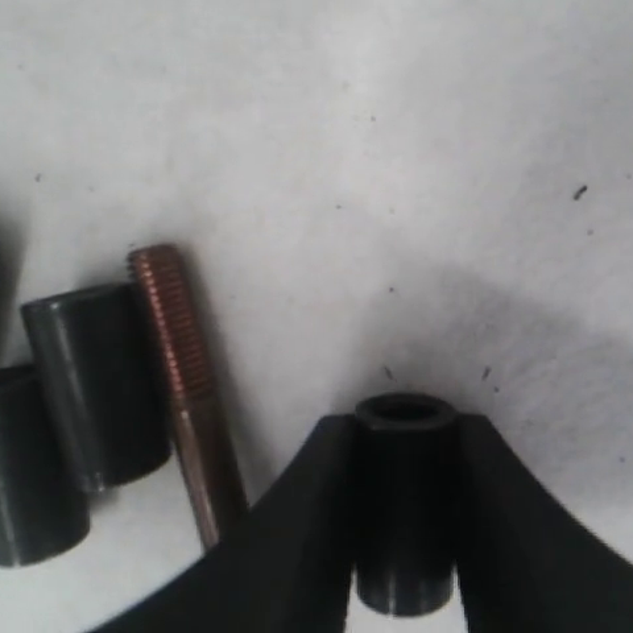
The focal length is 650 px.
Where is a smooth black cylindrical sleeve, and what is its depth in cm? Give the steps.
Location: (87, 335)
Opposite edges: (76, 292), (129, 481)
Size in pixels = √((129 − 76)² + (481 − 292)²) = 196 px
True size ≈ 3.4 cm
Distance = focal length × true size ÷ size in pixels = 650 × 3.4 ÷ 196 = 11.3 cm
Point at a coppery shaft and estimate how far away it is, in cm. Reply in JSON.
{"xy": [199, 425], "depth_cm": 11.3}
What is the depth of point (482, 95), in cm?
10.8
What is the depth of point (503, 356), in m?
0.12
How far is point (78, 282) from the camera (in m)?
0.12
